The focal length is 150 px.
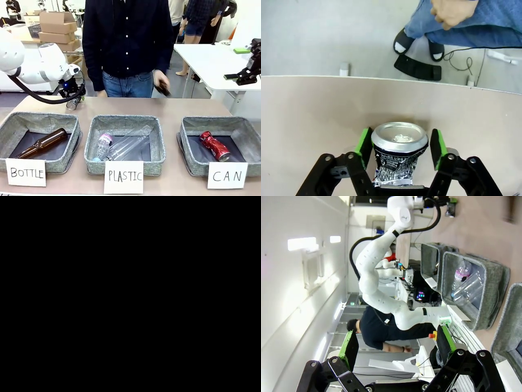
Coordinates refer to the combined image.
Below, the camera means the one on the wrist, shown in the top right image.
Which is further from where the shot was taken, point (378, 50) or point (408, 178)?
point (378, 50)

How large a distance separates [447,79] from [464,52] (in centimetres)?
27.1

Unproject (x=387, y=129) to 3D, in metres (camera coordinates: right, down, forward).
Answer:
(-0.003, 0.026, 0.131)

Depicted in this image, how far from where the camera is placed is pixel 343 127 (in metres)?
0.15

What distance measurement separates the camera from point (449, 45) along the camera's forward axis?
1001 mm

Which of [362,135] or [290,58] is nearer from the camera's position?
[362,135]

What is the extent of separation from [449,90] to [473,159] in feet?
0.28

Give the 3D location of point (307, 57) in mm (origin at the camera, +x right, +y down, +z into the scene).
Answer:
(-575, -294, 877)

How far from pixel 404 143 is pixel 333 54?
37.21 inches

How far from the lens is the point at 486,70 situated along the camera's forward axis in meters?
1.09

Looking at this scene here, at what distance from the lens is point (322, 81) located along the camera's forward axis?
13.6 centimetres

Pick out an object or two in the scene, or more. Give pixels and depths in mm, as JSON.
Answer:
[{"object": "dented dark drink can", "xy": [399, 140], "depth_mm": 119}]

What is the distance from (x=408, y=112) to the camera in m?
0.15

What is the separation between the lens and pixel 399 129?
0.432 feet

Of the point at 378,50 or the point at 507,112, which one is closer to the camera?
the point at 507,112

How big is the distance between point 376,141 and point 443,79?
1041 mm

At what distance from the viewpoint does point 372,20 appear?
0.88 m

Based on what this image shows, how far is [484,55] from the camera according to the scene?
3.477 ft
